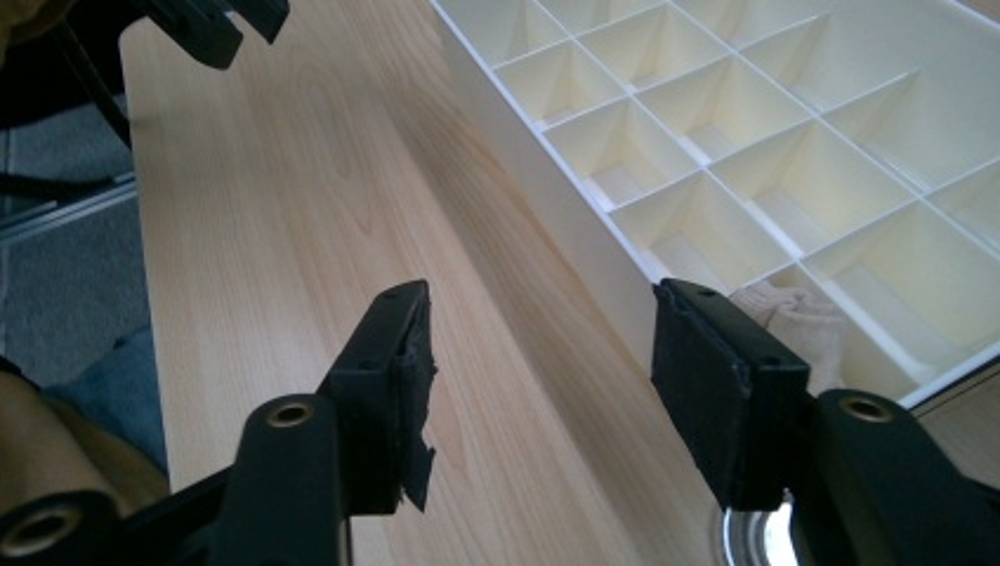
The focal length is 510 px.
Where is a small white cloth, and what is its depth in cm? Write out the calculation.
Location: (803, 321)
Endpoints: (765, 282), (841, 372)
Apparent size = √((841 − 765)² + (372 − 282)²) = 118 px
Actual size ≈ 4.0 cm
Distance = focal length × actual size ÷ apparent size = 510 × 4.0 ÷ 118 = 17.3 cm
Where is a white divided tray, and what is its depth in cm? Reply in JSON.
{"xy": [788, 156], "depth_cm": 25.5}
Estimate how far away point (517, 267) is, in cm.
26.9
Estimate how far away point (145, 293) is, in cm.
108.7
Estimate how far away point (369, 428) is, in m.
0.071
